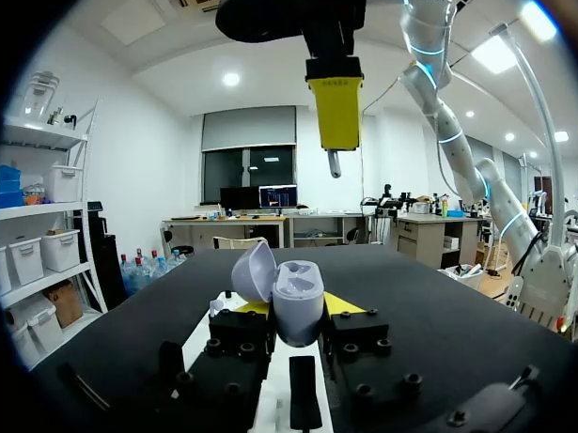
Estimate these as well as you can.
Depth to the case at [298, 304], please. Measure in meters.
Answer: 0.09
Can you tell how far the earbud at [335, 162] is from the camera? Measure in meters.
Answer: 0.11
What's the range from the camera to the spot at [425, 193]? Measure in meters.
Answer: 2.59
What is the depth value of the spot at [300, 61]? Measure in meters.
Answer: 1.70
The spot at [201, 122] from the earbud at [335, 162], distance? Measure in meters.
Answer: 3.55
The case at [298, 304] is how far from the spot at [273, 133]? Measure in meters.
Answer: 3.11
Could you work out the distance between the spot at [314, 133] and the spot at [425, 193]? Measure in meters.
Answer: 2.01
